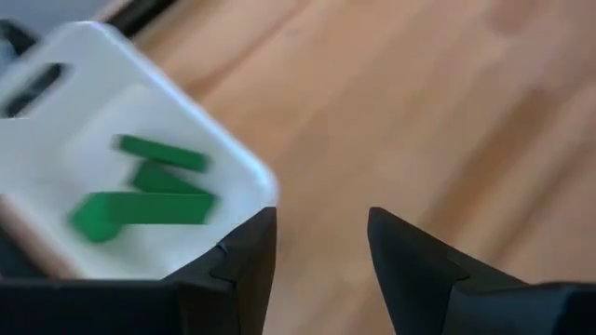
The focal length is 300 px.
Q: Work out how far pixel x=481, y=135 is from the camera's viewpoint.
A: around 29.5 centimetres
Q: Judge whether pixel x=499, y=105 lies more than 16 centimetres away from the camera. Write 1 for yes and 0 for no.
A: 1
Q: Give an estimate of the distance between pixel x=481, y=135 and the white tray at x=56, y=111.
A: around 38.2 centimetres
Q: which is deeper pixel x=483, y=79 or the white tray at x=56, y=111
A: pixel x=483, y=79
Q: Find the distance between pixel x=499, y=105 and pixel x=395, y=296.
A: around 29.6 centimetres
Q: closest to cam between pixel x=437, y=292 and pixel x=185, y=70?
A: pixel x=437, y=292
Q: what depth is pixel x=262, y=25 at
A: around 30.6 centimetres
Q: Work out how far pixel x=395, y=296 is from the camera's viewpoint.
A: around 8.5 centimetres
